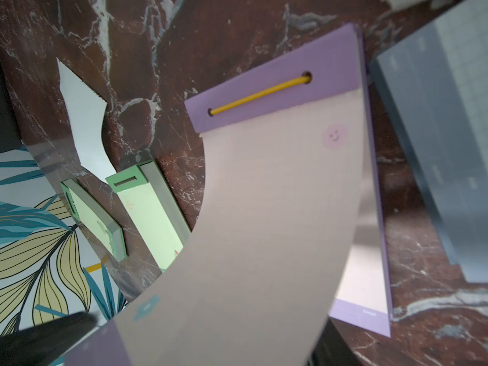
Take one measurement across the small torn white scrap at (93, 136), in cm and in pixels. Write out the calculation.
Physical span ≈ 12.1 cm
Edges: (78, 77), (105, 181)
Span in pixels = √((105 - 78)² + (181 - 77)²) = 107 px
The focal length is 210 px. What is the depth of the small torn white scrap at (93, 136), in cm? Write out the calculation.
Distance = focal length · physical span / span in pixels = 210 · 12.1 / 107 = 23.7 cm
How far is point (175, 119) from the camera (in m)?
0.160
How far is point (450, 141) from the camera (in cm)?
6.9
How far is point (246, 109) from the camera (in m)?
0.101
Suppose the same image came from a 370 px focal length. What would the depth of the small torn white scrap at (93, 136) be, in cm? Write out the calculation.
Distance = focal length · physical span / span in pixels = 370 · 12.1 / 107 = 41.8 cm
